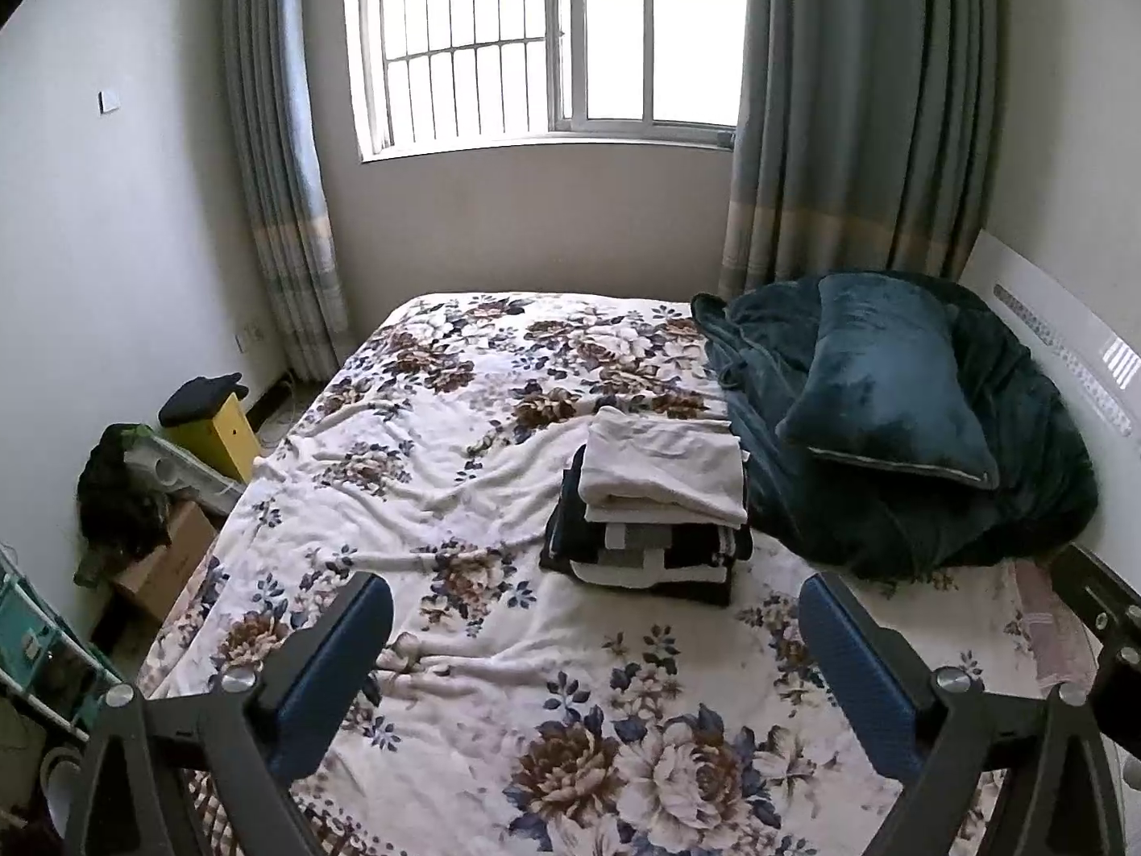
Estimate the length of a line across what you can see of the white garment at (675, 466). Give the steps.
Physical size: about 23.6 cm
Opposite edges: (583, 463), (743, 469)
Size in the image = sqrt((743 - 583)^2 + (469 - 463)^2) = 160 px
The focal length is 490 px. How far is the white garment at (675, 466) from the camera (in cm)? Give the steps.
Distance = focal length * physical size / size in the image = 490 * 23.6 / 160 = 72.3 cm
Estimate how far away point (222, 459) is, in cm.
137.0
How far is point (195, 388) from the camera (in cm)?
133.7
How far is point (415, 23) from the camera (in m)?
1.372
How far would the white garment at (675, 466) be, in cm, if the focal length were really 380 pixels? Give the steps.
Distance = focal length * physical size / size in the image = 380 * 23.6 / 160 = 56.0 cm
